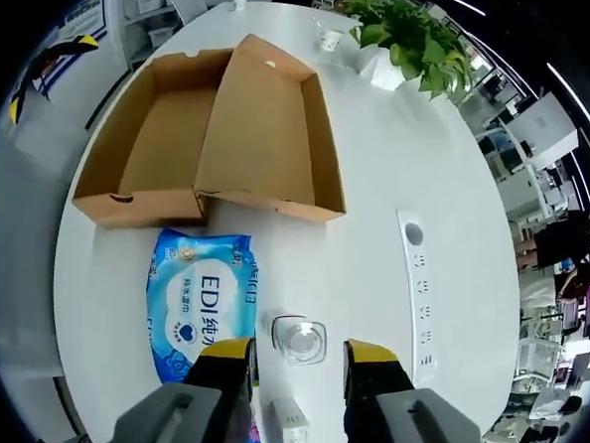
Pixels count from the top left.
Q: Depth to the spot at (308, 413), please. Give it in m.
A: About 0.180 m from the camera.
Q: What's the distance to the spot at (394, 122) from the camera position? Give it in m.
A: 0.413 m, roughly.
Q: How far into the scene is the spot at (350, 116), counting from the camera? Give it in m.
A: It's 0.374 m away.
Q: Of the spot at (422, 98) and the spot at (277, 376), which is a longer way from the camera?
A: The spot at (422, 98) is further away.
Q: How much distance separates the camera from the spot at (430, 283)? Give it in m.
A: Somewhere near 0.286 m.
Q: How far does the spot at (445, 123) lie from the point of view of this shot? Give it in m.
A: About 0.528 m from the camera.
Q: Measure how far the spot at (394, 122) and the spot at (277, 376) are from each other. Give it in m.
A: approx 0.532 m
